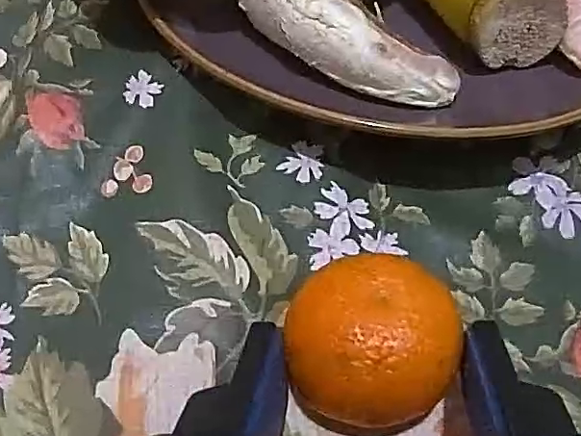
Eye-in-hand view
- in the photo, does the small orange at (x=374, y=340) have to go down or up to get to the brown plate at (x=281, y=94)?
- up
- Quick check: is the small orange at (x=374, y=340) more than 20 millimeters wide? (Y/N)
- Y
- Against the brown plate at (x=281, y=94), is the small orange at (x=374, y=340) positioned right or left in this shot?
- right
